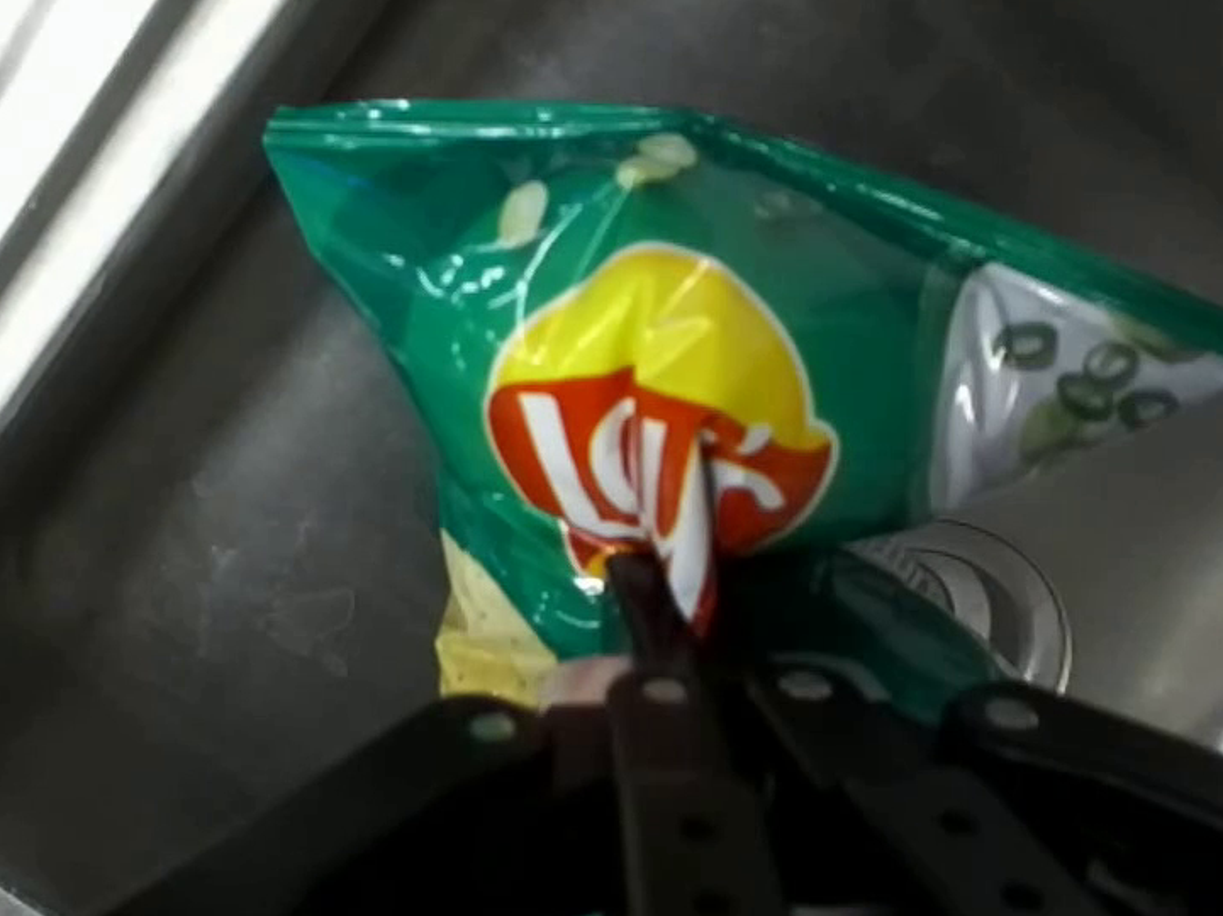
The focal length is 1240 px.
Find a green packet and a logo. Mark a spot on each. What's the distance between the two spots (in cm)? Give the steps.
Green packet: pixel (742, 350), depth ≈ 13.9 cm
Logo: pixel (658, 435), depth ≈ 14.2 cm
Gap across the image ≈ 1.3 cm
Depth gap = 14.2 - 13.9 = 0.3 cm
Distance = sqrt(gap across the image^2 + depth gap^2) = sqrt(1.3^2 + 0.3^2) = 1.3 cm
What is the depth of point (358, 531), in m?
0.434
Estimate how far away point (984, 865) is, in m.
0.091
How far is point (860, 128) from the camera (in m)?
0.368
